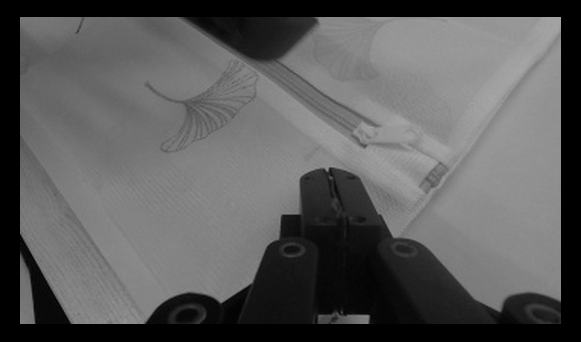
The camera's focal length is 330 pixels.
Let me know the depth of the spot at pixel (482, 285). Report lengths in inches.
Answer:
4.0
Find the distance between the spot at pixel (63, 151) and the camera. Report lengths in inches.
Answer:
6.3
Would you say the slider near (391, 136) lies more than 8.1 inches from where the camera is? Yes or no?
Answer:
No.
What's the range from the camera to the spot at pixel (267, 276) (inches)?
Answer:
2.4
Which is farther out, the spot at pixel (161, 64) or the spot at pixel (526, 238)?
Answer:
spot at pixel (161, 64)
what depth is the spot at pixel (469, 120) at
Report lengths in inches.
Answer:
4.9
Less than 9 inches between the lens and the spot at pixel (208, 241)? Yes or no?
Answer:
Yes.
